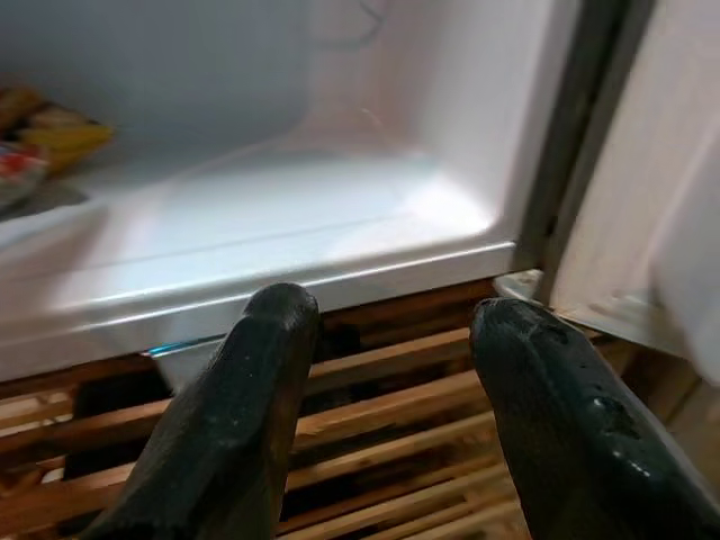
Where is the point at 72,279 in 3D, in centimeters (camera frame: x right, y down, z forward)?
(-13.6, 0.7, 21.3)

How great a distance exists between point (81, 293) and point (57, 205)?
0.086 meters

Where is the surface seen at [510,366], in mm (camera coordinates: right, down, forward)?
(26, 18, 80)

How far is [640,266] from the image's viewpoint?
19.6 centimetres

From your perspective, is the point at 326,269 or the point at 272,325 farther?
the point at 326,269

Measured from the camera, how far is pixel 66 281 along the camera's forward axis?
8.37 inches

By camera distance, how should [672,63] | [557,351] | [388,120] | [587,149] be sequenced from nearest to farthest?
[557,351], [672,63], [587,149], [388,120]

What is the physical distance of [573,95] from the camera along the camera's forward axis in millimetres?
204

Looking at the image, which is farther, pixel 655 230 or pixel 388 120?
pixel 388 120

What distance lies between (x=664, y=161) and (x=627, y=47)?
4.5cm

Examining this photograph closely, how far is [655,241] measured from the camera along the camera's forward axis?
188 mm

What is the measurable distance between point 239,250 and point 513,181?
5.86 inches

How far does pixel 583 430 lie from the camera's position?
0.196 ft

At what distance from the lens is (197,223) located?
0.849 ft

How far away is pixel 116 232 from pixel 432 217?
0.177m

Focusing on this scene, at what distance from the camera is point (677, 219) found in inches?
6.84

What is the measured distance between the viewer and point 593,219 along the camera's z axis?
203 mm

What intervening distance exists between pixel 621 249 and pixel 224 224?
0.202 metres

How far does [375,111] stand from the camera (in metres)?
0.369

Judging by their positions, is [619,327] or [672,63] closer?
[672,63]

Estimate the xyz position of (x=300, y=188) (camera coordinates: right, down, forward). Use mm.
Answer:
(-39, -50, 298)

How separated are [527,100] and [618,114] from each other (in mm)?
48

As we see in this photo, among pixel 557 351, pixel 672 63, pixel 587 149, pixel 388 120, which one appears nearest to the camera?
pixel 557 351
